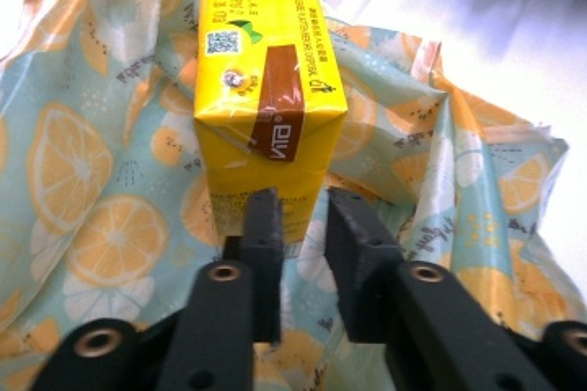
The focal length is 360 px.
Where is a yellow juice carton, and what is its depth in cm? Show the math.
Location: (271, 101)
Endpoints: (196, 127), (339, 127)
Size in the image = 339 − 196 = 143 px
True size ≈ 3.8 cm
Distance = focal length × true size / size in the image = 360 × 3.8 / 143 = 9.6 cm
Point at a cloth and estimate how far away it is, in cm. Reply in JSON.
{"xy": [103, 254], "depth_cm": 17.4}
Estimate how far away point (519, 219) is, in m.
0.150
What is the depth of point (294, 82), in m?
0.094
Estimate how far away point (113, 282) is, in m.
0.169
